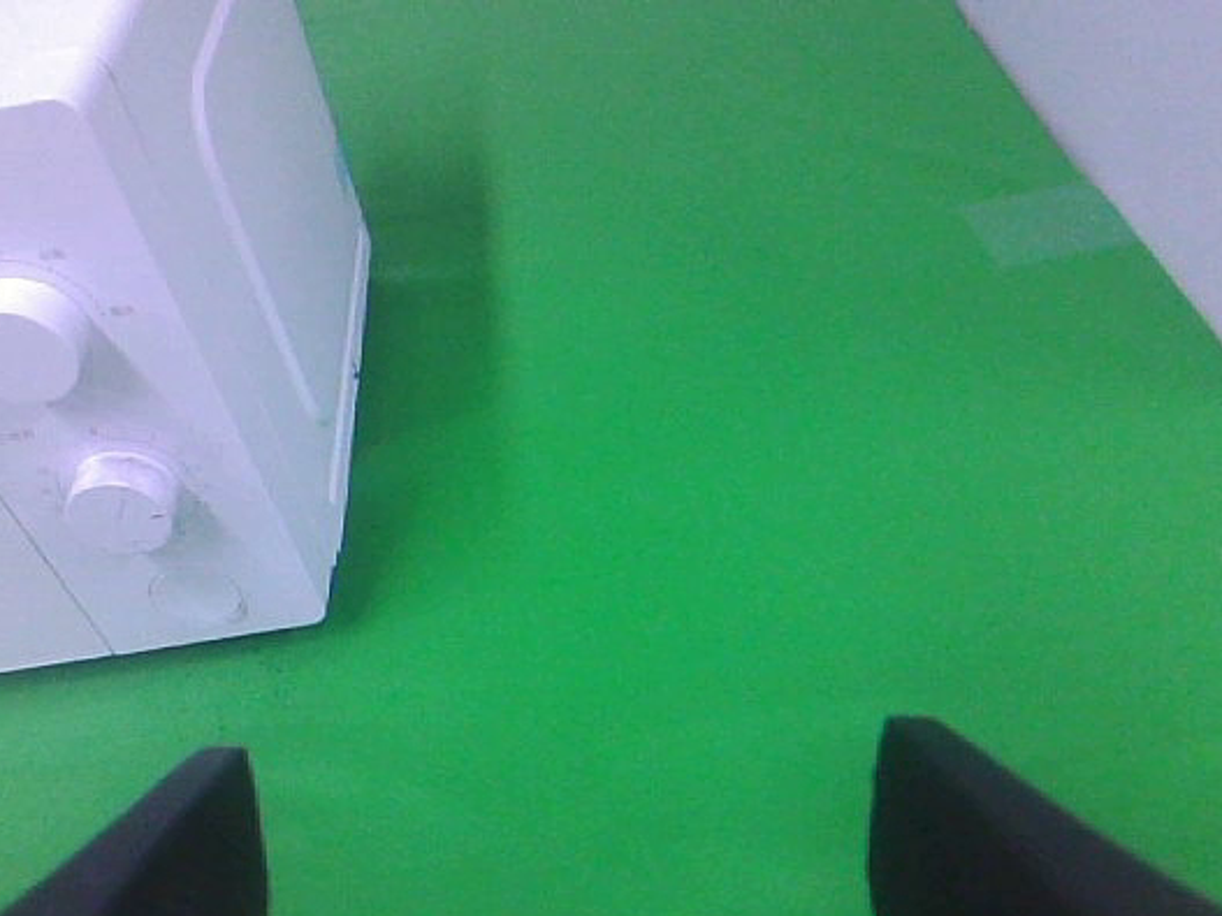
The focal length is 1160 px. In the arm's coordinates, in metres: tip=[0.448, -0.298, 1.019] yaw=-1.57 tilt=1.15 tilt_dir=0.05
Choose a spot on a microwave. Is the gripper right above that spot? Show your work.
Microwave: pixel (82, 233)
Where the gripper would land: below the image
Offset right in the image: about -0.134 m
Offset up in the image: about 0.233 m
Image right, in the arm's axes = (cos(yaw), sin(yaw)) = (cos(-1.57), sin(-1.57)) = (0.001, -1.000)
Image up, in the arm's axes = (-sin(yaw), cos(yaw)) = (1.000, 0.001)
Move = offset right * image right + offset up * image up = -0.134 * (0.001, -1.000) + 0.233 * (1.000, 0.001) = (0.233, 0.134) m
Target = tip + move = (0.448, -0.298) + (0.233, 0.134) = (0.681, -0.164) m
Length of the move = sqrt(0.233^2 + 0.134^2) = 0.269 m
Lined up (within 0.02 m)? 0.269 >= 0.02, so no
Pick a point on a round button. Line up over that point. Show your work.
Round button: pixel (19, 335)
Where the gripper would land: below the image
Offset right in the image: about -0.157 m
Offset up in the image: about 0.219 m
Image right, in the arm's axes = (cos(yaw), sin(yaw)) = (cos(-1.57), sin(-1.57)) = (0.001, -1.000)
Image up, in the arm's axes = (-sin(yaw), cos(yaw)) = (1.000, 0.001)
Move = offset right * image right + offset up * image up = -0.157 * (0.001, -1.000) + 0.219 * (1.000, 0.001) = (0.219, 0.157) m
Target = tip + move = (0.448, -0.298) + (0.219, 0.157) = (0.667, -0.141) m
Length of the move = sqrt(0.219^2 + 0.157^2) = 0.269 m
Lined up before moving (within 0.02 m)? 0.269 >= 0.02, so no
